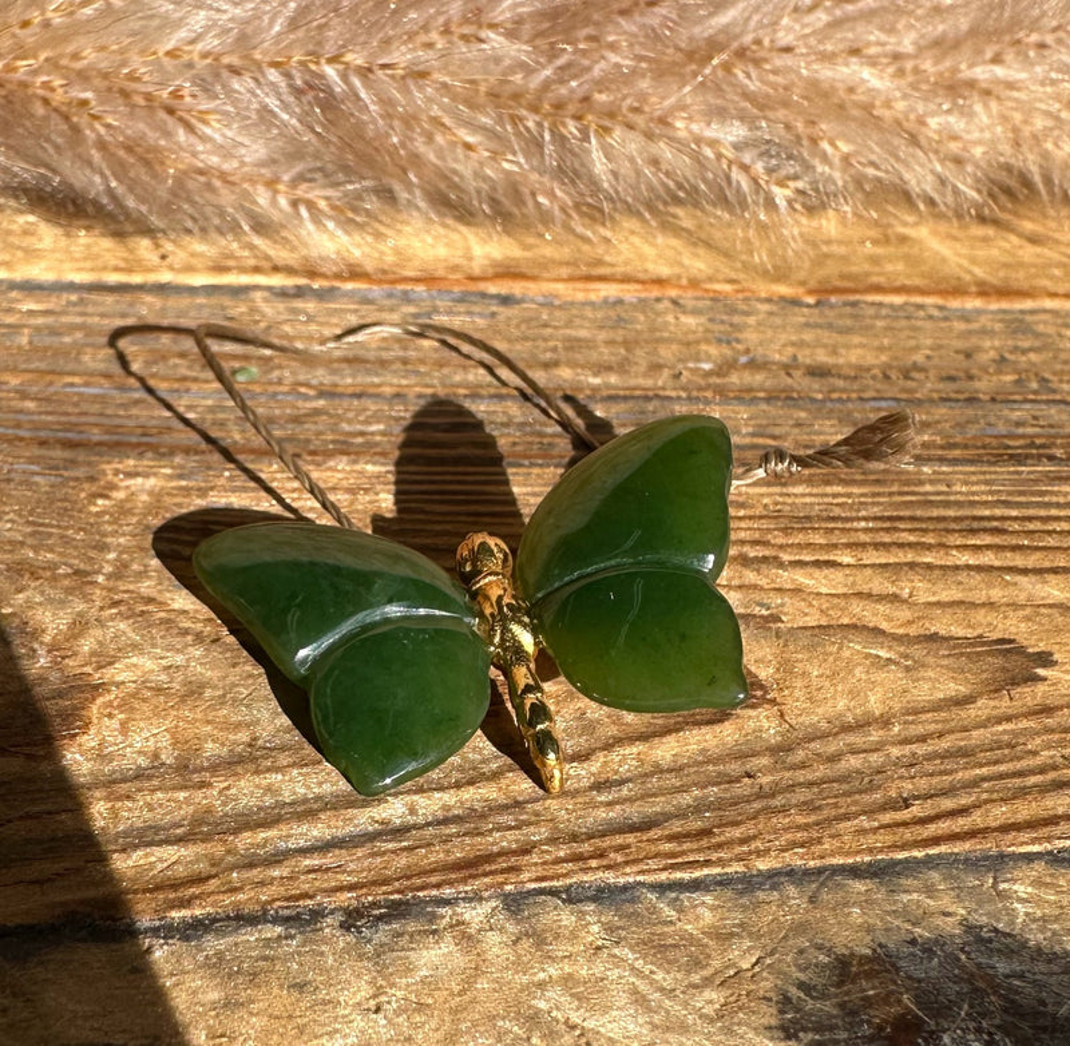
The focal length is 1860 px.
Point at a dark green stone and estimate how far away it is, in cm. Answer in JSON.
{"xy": [639, 571], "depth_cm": 15.8}
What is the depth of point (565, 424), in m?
0.184
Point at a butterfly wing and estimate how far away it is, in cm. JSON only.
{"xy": [357, 641], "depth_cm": 15.2}
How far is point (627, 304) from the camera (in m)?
0.197
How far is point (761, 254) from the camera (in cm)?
19.9
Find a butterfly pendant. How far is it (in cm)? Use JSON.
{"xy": [555, 599], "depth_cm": 15.9}
